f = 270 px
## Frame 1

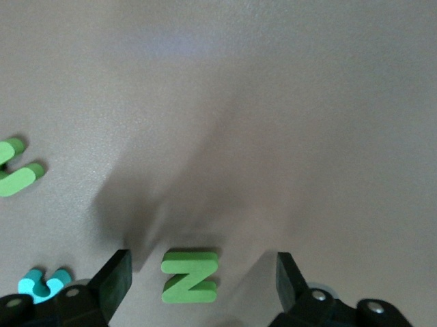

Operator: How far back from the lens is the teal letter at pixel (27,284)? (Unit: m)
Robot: 0.142 metres.
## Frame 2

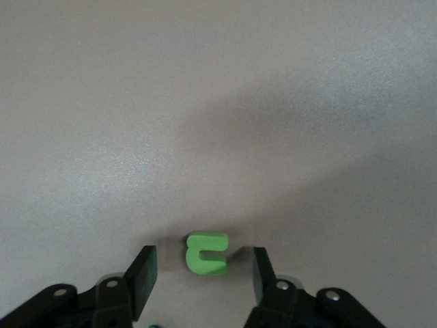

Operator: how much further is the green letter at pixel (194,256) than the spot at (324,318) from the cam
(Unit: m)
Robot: 0.055 metres.
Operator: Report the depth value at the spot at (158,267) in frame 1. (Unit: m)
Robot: 0.154 metres.
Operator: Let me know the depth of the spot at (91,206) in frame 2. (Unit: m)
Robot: 0.161 metres.
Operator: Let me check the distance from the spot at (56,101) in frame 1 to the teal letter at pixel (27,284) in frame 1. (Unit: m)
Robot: 0.101 metres.
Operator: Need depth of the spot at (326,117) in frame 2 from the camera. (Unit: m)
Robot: 0.153 metres.
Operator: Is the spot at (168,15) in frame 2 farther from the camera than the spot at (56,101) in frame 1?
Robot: Yes.
